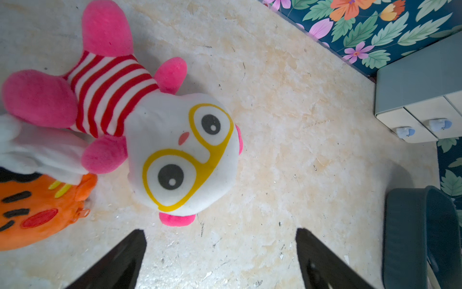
Someone named the side of the orange plush at (x=37, y=212) that the white plush toy at (x=182, y=150) is on and got it right. Which side did they name, left or right?
=> Right.
If a cloth is pulled across the picture starting from the right edge, which gets covered first: the orange plush at (x=37, y=212) or the white plush toy at (x=182, y=150)?
=> The white plush toy.
Turn the image a quarter turn counterclockwise. Which of the orange plush at (x=37, y=212) or the white plush toy at (x=182, y=150) would then be further left?
=> The white plush toy.
